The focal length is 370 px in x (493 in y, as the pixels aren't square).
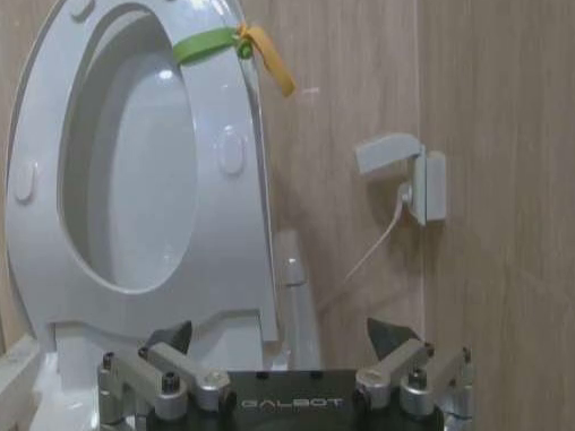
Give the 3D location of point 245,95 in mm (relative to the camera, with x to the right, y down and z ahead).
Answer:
(-55, -116, 468)

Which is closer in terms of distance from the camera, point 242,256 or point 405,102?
point 242,256

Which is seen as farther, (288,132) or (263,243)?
(288,132)

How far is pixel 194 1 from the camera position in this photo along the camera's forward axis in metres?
0.484

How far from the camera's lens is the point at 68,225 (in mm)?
497

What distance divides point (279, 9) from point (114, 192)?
47.3 centimetres

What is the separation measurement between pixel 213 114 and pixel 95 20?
0.692ft

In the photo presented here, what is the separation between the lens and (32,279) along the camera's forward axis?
49.4cm

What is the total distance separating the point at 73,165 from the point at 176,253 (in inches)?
6.86

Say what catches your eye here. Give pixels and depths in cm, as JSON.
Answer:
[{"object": "raised lid", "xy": [128, 169], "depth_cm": 55.4}]

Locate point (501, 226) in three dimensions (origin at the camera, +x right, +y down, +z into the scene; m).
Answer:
(0.278, 0.011, 0.492)

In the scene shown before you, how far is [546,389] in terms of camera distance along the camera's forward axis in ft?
1.365

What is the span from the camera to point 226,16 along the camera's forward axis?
486mm

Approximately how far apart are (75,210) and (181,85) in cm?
20.5

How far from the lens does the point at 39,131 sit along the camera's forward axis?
491mm

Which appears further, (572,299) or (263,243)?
(263,243)

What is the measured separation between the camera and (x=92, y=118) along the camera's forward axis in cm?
52.8

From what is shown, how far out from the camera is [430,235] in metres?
0.774
